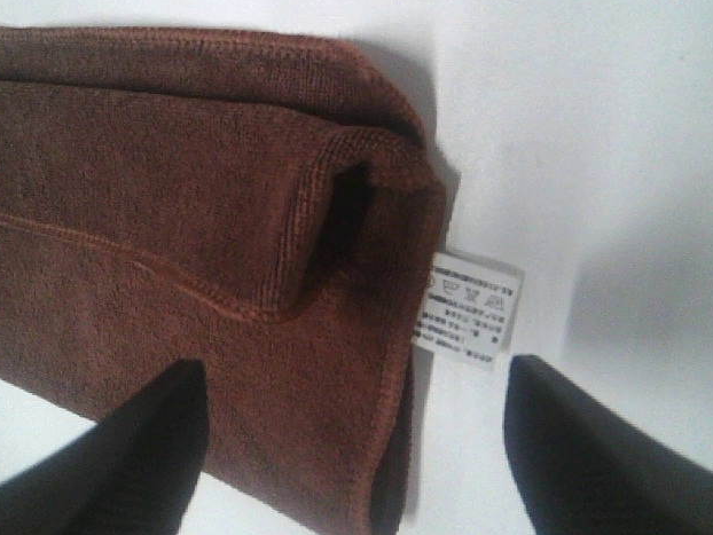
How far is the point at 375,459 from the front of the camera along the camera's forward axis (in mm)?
156

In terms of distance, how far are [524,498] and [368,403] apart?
0.167 ft

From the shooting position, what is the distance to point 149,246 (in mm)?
169

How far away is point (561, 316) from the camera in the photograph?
0.457 feet

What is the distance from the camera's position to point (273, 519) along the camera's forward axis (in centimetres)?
19.7

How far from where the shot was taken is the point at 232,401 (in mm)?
173

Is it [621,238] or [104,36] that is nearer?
[621,238]

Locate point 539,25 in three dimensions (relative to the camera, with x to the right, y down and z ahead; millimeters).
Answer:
(41, -54, 127)

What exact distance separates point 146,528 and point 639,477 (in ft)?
0.233

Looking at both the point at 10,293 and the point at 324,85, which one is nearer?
the point at 324,85

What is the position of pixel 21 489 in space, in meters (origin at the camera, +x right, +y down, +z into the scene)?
(-0.042, 0.028, 0.073)

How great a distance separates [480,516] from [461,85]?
11.4 cm

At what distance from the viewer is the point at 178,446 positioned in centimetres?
10.2

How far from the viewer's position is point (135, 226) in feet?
0.563

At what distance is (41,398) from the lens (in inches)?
8.47

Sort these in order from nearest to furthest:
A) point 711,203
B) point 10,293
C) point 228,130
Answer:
point 711,203 < point 228,130 < point 10,293

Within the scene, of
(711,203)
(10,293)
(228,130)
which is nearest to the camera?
(711,203)

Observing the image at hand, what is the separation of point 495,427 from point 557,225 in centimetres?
5.6

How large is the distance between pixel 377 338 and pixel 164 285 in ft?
0.237

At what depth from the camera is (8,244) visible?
20.7cm

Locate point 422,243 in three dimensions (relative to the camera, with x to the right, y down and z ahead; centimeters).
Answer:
(1.6, -0.6, 14.0)

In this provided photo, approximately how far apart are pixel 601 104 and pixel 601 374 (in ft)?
0.204

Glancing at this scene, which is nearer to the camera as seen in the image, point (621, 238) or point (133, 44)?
point (621, 238)
